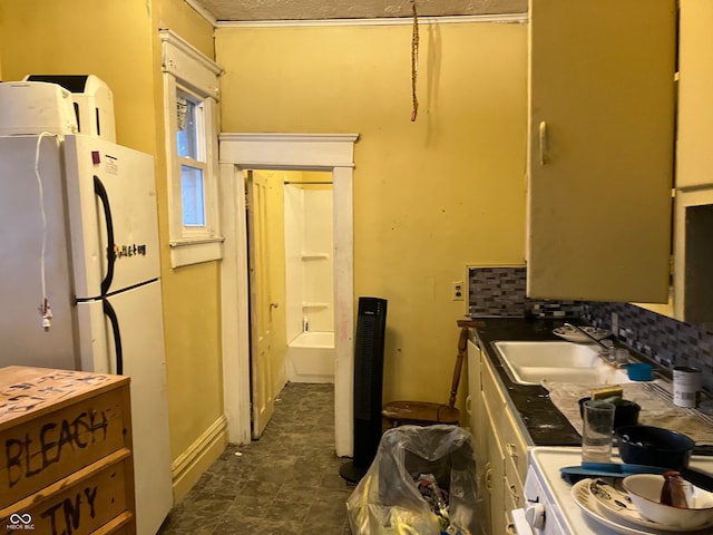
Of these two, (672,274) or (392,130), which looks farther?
(392,130)

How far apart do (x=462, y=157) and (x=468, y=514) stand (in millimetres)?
2033

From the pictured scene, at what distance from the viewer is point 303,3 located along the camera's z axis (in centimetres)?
300

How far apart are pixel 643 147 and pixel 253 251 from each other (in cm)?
263

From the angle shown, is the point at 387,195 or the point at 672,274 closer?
the point at 672,274

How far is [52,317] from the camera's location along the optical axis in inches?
76.1

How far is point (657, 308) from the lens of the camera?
148 centimetres

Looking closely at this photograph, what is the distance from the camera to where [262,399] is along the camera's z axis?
148 inches

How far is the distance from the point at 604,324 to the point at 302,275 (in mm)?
3226

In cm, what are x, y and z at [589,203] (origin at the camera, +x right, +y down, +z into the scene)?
(66, -18, 148)

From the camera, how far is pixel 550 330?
2906 mm

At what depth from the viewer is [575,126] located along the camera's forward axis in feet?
4.83

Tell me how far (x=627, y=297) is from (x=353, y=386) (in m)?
2.06

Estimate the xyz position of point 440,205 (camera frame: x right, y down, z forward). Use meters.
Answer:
(0.53, -0.39, 3.28)

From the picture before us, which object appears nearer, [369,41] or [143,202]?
[143,202]

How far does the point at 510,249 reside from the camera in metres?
3.26

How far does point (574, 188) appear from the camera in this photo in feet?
4.88

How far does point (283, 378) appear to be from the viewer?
480 cm

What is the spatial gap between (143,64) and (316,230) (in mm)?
2985

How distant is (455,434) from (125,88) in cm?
221

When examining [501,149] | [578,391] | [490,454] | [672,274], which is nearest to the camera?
[672,274]

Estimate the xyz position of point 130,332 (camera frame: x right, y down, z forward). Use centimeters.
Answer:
(-95, 27, 219)

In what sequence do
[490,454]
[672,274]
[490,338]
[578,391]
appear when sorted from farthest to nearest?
[490,338]
[490,454]
[578,391]
[672,274]
